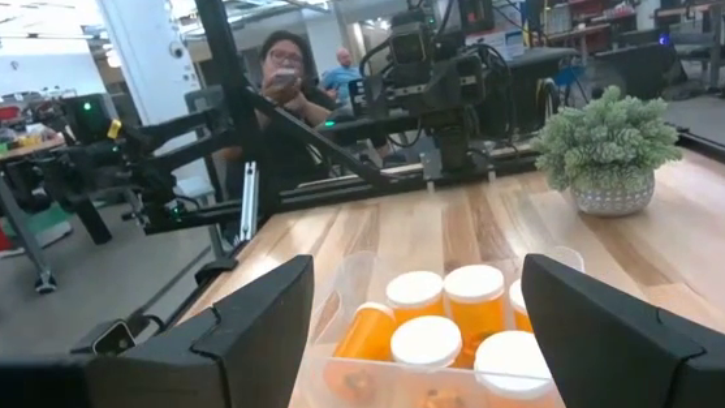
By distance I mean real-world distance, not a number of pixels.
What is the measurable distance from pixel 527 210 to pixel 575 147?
4.86 inches

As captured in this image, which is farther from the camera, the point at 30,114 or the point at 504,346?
the point at 30,114

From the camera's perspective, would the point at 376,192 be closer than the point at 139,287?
Yes

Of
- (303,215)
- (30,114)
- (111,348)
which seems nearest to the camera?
(111,348)

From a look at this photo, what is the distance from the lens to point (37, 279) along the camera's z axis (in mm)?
3109

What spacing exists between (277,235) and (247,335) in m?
0.663

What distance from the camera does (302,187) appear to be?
35.15 inches

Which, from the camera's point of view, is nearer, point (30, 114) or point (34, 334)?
point (34, 334)

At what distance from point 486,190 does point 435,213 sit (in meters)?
0.101

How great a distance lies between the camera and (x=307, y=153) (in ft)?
2.964

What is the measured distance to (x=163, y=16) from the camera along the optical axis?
356.2 cm

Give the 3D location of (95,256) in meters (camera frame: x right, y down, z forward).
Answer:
(-2.191, 0.428, 3.531)

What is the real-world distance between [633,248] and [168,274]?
114.47 inches

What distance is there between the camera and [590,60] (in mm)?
3533

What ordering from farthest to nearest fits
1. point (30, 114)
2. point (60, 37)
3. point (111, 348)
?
point (60, 37) → point (30, 114) → point (111, 348)

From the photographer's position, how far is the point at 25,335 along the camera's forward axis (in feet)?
8.055

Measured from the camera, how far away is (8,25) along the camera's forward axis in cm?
397.3

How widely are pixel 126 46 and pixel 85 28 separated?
48.82 inches

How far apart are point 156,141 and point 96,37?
14.178ft

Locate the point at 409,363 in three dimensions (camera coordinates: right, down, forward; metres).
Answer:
(0.030, 0.101, 0.268)

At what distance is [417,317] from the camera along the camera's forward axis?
318 mm

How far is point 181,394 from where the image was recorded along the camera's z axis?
5.0cm

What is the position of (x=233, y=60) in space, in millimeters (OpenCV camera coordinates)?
(-220, -245, 724)
